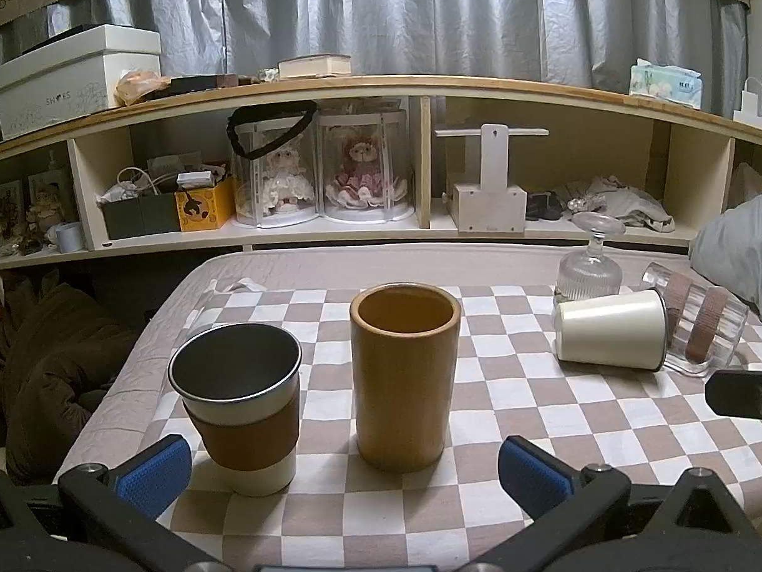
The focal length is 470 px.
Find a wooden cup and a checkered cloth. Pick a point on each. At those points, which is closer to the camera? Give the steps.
Wooden cup: at (404, 374), depth ≈ 28.4 cm
Checkered cloth: at (565, 424), depth ≈ 35.6 cm
Comparison: 28.4 < 35.6
Closer to the camera: wooden cup
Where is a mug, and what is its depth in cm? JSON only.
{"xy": [699, 325], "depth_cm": 38.0}
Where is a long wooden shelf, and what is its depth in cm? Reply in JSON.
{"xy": [409, 89], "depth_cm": 72.1}
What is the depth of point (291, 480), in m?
0.330
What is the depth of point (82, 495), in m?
0.078
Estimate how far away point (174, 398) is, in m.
0.457
